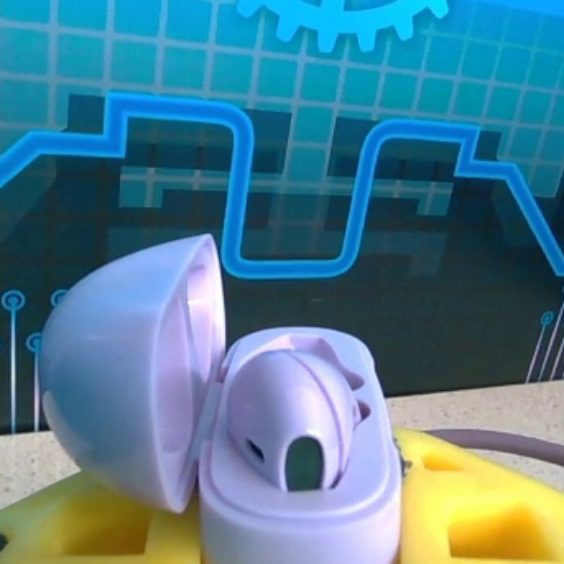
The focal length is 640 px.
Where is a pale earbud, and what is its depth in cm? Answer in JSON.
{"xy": [295, 418], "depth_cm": 6.3}
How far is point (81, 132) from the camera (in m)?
0.477
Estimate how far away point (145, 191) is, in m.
0.510
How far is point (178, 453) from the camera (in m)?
0.065
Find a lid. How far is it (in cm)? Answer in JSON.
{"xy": [134, 344], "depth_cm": 6.2}
